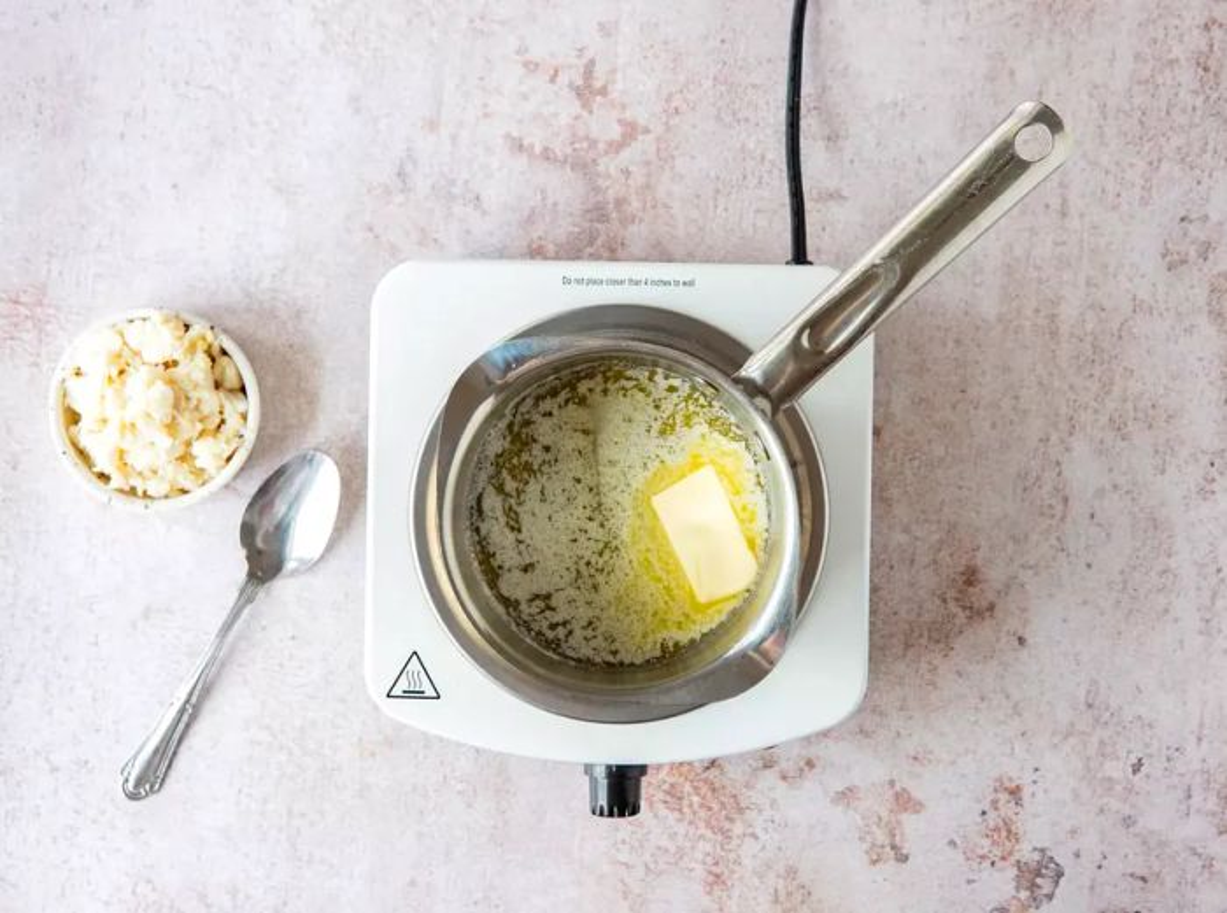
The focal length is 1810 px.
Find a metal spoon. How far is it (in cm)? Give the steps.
Location: (270, 556)
Edges: (130, 798), (326, 454)
Size in the image = √((326 - 130)² + (798 - 454)²) = 396 px
Real size ≈ 18.6 cm
Depth = focal length × real size / size in the image = 1810 × 18.6 / 396 = 85.0 cm
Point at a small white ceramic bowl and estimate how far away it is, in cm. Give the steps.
Location: (134, 498)
Edges: (56, 445), (258, 393)
Size in the image = √((258 - 56)² + (445 - 393)²) = 209 px
Real size ≈ 9.6 cm
Depth = focal length × real size / size in the image = 1810 × 9.6 / 209 = 83.1 cm
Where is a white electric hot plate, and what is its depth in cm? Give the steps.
Location: (398, 430)
Edges: (374, 328), (854, 707)
Size in the image = √((854 - 374)² + (707 - 328)²) = 612 px
Real size ≈ 26.3 cm
Depth = focal length × real size / size in the image = 1810 × 26.3 / 612 = 77.8 cm
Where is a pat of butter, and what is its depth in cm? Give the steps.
Location: (705, 535)
Edges: (682, 479), (731, 594)
Size in the image = √((731 - 682)² + (594 - 479)²) = 125 px
Real size ≈ 5.2 cm
Depth = focal length × real size / size in the image = 1810 × 5.2 / 125 = 75.3 cm
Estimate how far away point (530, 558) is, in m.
0.75
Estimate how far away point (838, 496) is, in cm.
77.7
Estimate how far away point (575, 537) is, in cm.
74.7
